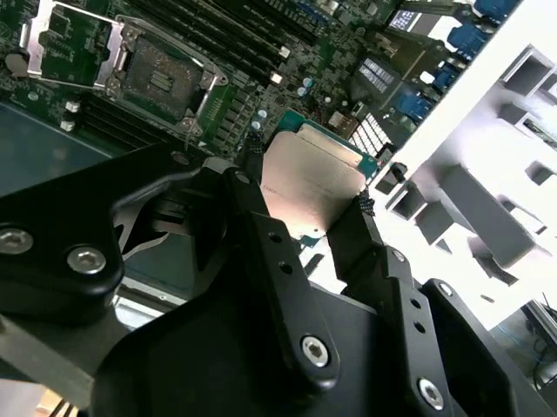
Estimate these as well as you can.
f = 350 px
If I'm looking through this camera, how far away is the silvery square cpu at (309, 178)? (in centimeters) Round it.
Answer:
15 centimeters.
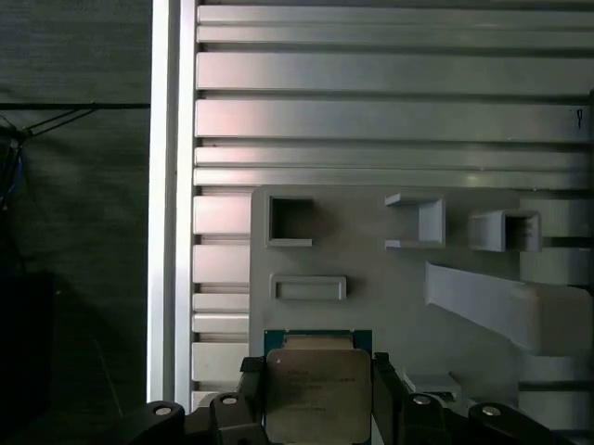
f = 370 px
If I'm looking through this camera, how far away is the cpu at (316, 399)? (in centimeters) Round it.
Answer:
15 centimeters.
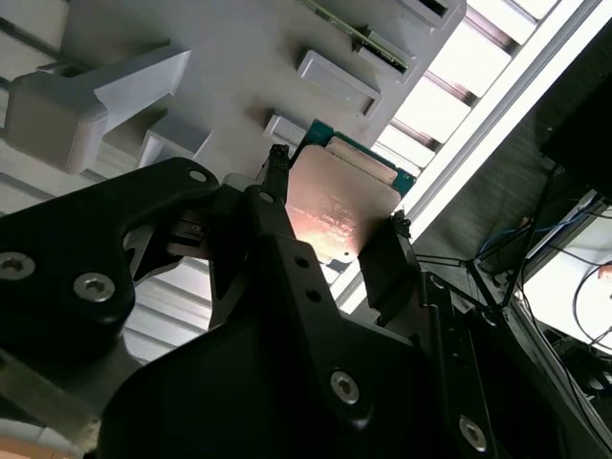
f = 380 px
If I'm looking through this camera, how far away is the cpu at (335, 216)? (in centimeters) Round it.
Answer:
15 centimeters.
